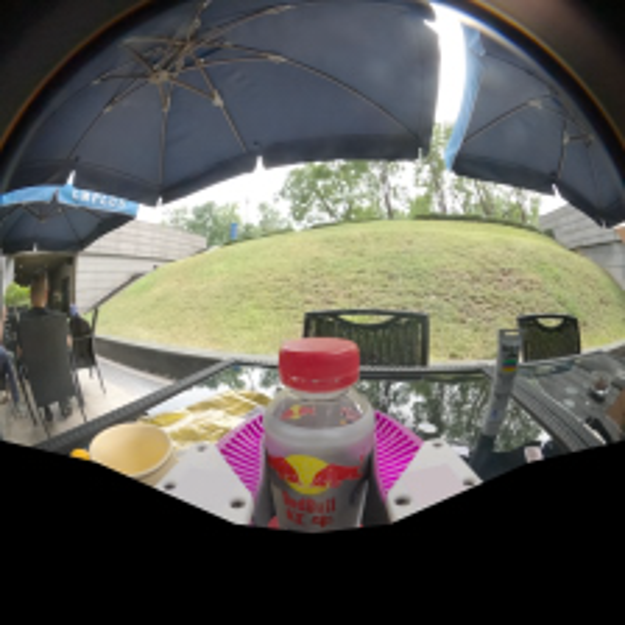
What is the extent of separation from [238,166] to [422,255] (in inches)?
122.92

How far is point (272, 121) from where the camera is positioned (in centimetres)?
131.4

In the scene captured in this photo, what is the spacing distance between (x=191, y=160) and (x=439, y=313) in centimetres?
326.9

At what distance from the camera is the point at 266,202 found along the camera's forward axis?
4.828m

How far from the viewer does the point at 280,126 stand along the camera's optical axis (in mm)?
1372

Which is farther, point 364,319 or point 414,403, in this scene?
point 364,319

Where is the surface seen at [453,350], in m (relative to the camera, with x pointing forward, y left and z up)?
(2.421, -1.592, -0.432)

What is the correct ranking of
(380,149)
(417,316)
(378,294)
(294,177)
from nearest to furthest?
1. (417,316)
2. (380,149)
3. (378,294)
4. (294,177)

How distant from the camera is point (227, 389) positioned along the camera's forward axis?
1.608ft

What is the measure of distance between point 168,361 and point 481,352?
353.1 cm

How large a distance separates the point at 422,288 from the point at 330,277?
141.7 centimetres

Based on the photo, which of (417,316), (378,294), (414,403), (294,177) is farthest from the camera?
(294,177)

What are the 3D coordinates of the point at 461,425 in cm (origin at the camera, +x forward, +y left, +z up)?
(30.1, -23.6, -18.0)

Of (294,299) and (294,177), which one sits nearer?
(294,299)

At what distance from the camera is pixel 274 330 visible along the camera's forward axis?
3.054 m

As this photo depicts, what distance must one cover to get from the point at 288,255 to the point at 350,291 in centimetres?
159.9

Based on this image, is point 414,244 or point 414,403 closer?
point 414,403

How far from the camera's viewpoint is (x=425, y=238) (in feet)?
12.804

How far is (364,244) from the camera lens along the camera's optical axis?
4.193m

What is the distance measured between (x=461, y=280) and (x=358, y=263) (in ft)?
5.510

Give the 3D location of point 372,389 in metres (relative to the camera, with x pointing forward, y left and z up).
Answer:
(0.496, -0.128, -0.165)

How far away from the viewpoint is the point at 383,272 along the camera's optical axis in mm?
3602

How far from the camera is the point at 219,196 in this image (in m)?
5.073
